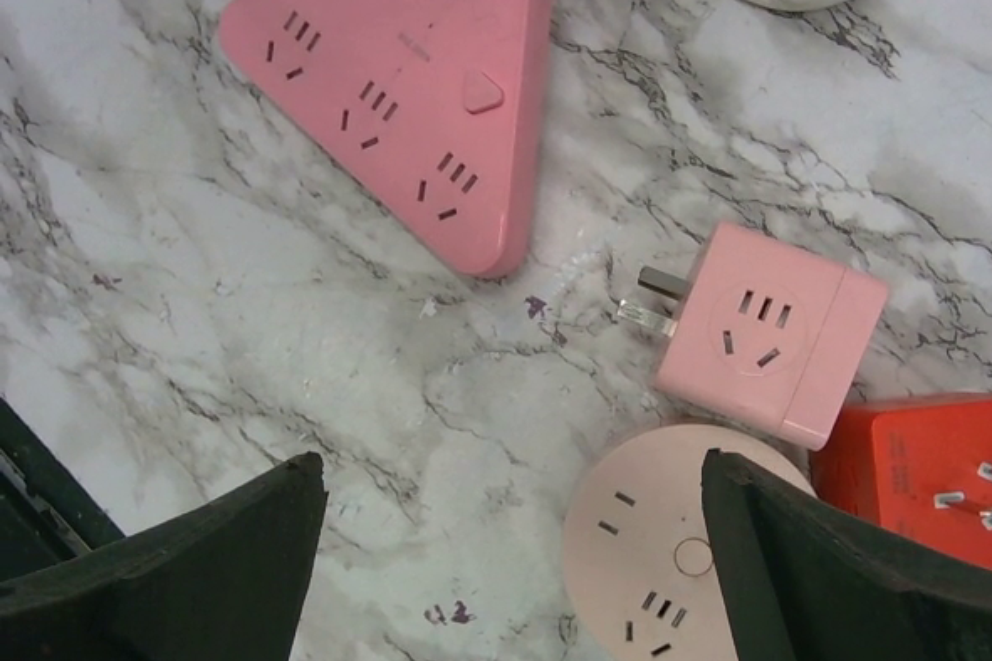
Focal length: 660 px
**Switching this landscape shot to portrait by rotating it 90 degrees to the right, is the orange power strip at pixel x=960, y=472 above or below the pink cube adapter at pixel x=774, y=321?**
below

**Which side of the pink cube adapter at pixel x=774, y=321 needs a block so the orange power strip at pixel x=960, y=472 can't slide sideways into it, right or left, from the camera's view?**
right

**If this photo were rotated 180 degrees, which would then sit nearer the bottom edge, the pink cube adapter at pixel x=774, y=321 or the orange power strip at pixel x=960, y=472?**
the pink cube adapter

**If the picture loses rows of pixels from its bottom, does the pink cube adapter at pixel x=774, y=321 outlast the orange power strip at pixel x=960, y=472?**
yes

